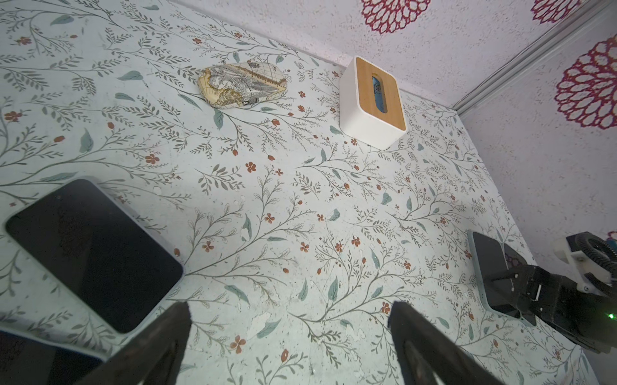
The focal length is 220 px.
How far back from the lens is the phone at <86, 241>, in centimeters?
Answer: Around 20.7 centimeters.
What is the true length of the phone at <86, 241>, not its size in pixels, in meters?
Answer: I'd say 0.146 meters.
